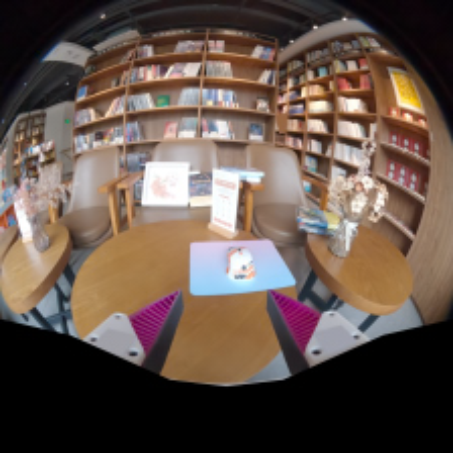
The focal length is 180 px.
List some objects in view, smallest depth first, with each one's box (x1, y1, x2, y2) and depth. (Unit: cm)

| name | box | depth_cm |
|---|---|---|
| round wooden side table | [71, 220, 281, 382] | 27.7 |
| glass vase | [328, 218, 360, 257] | 46.6 |
| white sign with wooden base | [208, 170, 239, 239] | 53.4 |
| brown leather chair | [59, 148, 119, 249] | 78.5 |
| white framed picture | [142, 162, 190, 206] | 102.1 |
| book | [188, 172, 212, 206] | 104.9 |
| brown leather chair | [152, 138, 218, 172] | 110.3 |
| brown leather chair | [245, 144, 309, 247] | 113.6 |
| book | [156, 95, 170, 107] | 155.6 |
| book | [164, 121, 178, 138] | 180.7 |
| book | [249, 123, 263, 142] | 186.8 |

